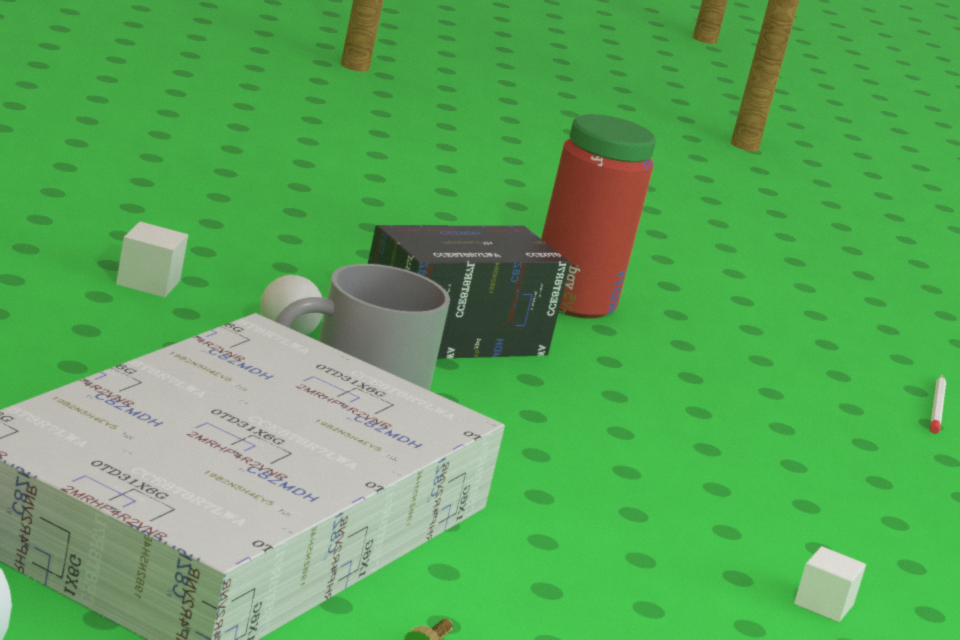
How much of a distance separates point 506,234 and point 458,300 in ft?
0.27

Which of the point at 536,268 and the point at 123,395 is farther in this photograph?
the point at 536,268

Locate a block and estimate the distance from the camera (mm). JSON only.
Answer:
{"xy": [829, 584], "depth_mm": 1367}

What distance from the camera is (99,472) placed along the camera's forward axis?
1.22 m

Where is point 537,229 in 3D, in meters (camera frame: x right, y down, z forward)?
(0.047, -0.073, 1.895)

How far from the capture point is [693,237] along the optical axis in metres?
1.96

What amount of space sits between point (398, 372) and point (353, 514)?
0.758 ft

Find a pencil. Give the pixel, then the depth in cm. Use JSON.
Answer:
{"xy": [938, 405], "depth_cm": 170.7}

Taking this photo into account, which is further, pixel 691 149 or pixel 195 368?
pixel 691 149

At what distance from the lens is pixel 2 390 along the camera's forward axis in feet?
4.65

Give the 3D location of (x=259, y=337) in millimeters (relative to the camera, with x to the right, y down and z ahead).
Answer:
(-134, 11, 1428)

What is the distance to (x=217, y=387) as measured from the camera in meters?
1.35

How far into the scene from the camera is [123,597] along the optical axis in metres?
1.19

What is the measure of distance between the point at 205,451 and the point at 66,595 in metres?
0.11

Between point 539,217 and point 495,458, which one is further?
point 539,217

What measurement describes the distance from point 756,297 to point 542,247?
0.28m

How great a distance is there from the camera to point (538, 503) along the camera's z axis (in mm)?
1431

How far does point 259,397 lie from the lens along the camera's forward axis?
1.35 m

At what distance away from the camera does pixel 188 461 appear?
1255mm
